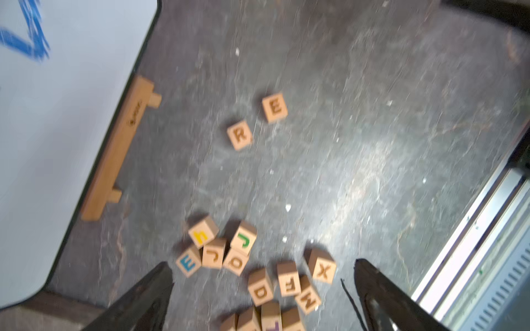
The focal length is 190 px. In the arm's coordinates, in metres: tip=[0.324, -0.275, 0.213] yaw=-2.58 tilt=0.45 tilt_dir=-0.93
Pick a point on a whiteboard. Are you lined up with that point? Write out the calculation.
Whiteboard: at (70, 45)
Where the gripper would land: (267, 195)
Error right in the picture: about -0.198 m
Error up in the picture: about 0.162 m
Picture right, in the arm's axes = (cos(yaw), sin(yaw)) = (cos(-2.58), sin(-2.58)) = (-0.846, -0.533)
Picture up, in the arm's axes = (-sin(yaw), cos(yaw)) = (0.533, -0.846)
Move = error right * picture right + error up * picture up = -0.198 * (-0.846, -0.533) + 0.162 * (0.533, -0.846) = (0.254, -0.032) m
New position = tip + move = (0.324, -0.275) + (0.254, -0.032) = (0.578, -0.307) m
Length of the move = sqrt(0.254^2 + (-0.032)^2) = 0.256 m
Lined up (within 0.02 m)? 0.256 >= 0.02, so no
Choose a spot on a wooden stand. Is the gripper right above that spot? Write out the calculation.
Wooden stand: at (140, 97)
Where the gripper would land: (267, 195)
Error right in the picture: about -0.163 m
Error up in the picture: about 0.130 m
Picture right, in the arm's axes = (cos(yaw), sin(yaw)) = (cos(-2.58), sin(-2.58)) = (-0.846, -0.533)
Picture up, in the arm's axes = (-sin(yaw), cos(yaw)) = (0.533, -0.846)
Move = error right * picture right + error up * picture up = -0.163 * (-0.846, -0.533) + 0.130 * (0.533, -0.846) = (0.207, -0.023) m
New position = tip + move = (0.324, -0.275) + (0.207, -0.023) = (0.531, -0.298) m
Length of the move = sqrt(0.207^2 + (-0.023)^2) = 0.208 m
Lined up (within 0.02 m)? 0.208 >= 0.02, so no
